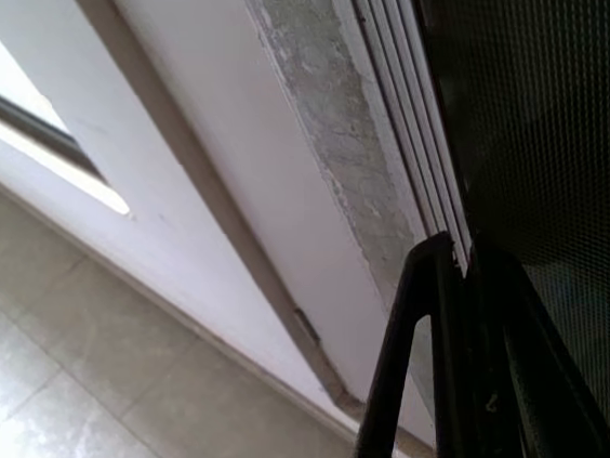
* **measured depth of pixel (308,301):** 1.1m.
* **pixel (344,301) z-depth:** 1.0m.
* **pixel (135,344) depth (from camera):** 2.0m.
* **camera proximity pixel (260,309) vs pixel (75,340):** Pixel (260,309).
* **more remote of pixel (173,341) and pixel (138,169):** Pixel (173,341).
